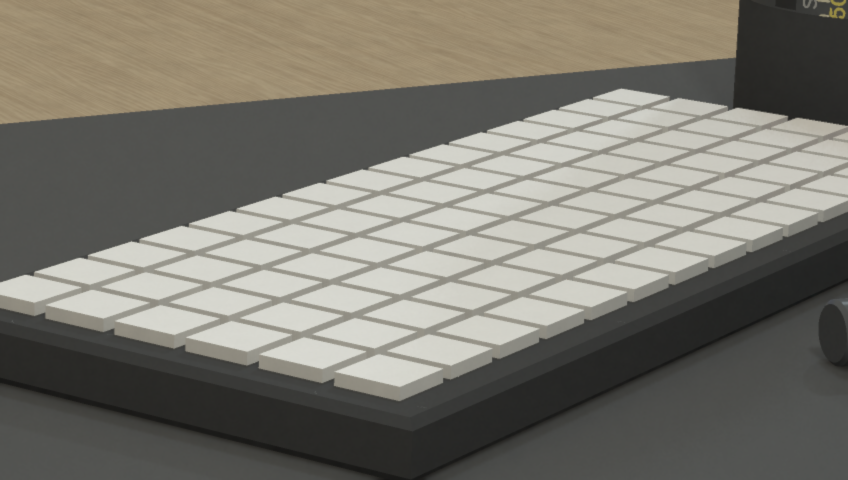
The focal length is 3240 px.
Compared with the spot at [550, 338], is the spot at [20, 14] closer to the camera? nope
Please give distance of the keyboard at [448, 284] from the spot at [38, 275]. (Unit: centimeters) Number only. 9.2
i need the depth for the keyboard at [448, 284]
(Unit: centimeters) Number only. 72.6
Less than 39 cm between the lens and the spot at [740, 198]? nope
Which is the more distant of the spot at [735, 212] and the spot at [301, 417]? spot at [735, 212]
How far is the spot at [503, 181] from me, looking through this camera? (Unit: centimeters) Number only. 82.2
Less than 170 cm between the lens and the spot at [38, 275]? yep
